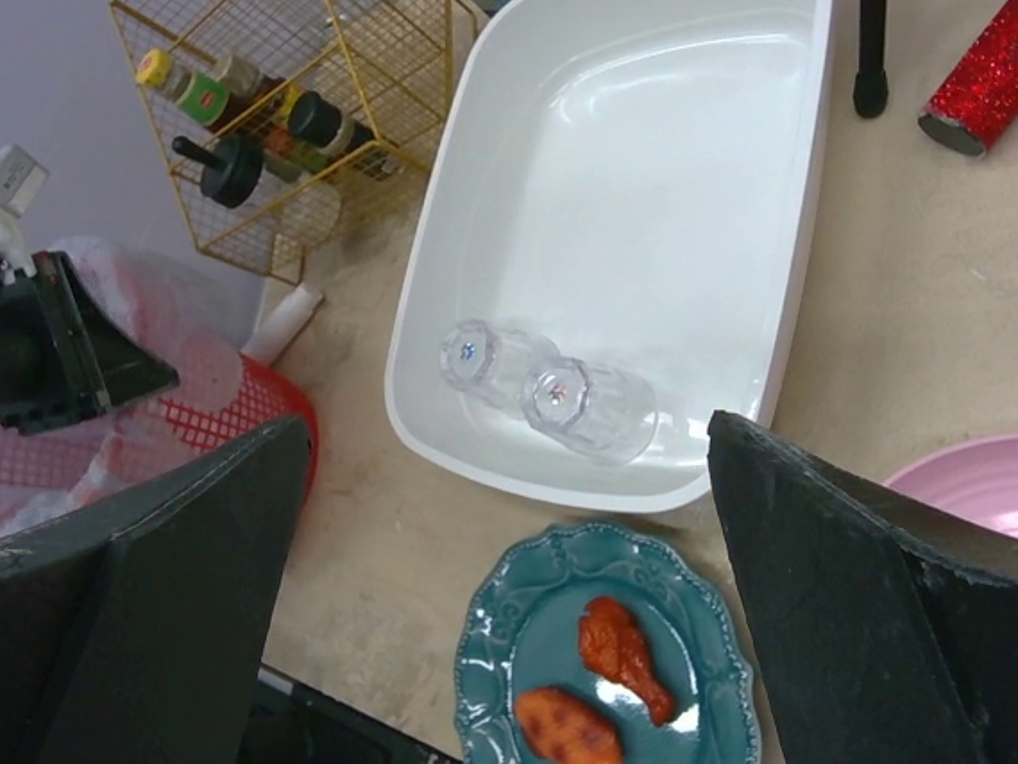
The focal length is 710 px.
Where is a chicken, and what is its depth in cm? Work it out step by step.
Location: (612, 646)
Edges: (601, 675), (648, 652)
Size in the image = sqrt((648 - 601)^2 + (675 - 652)^2) = 52 px
Real size ≈ 2.9 cm
Distance from the camera = focal length * real size / size in the image = 710 * 2.9 / 52 = 39.6 cm
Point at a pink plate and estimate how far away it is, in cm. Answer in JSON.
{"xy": [999, 482], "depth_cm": 31.8}
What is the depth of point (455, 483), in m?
0.54
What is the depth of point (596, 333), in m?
0.49
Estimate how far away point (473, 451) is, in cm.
46.9
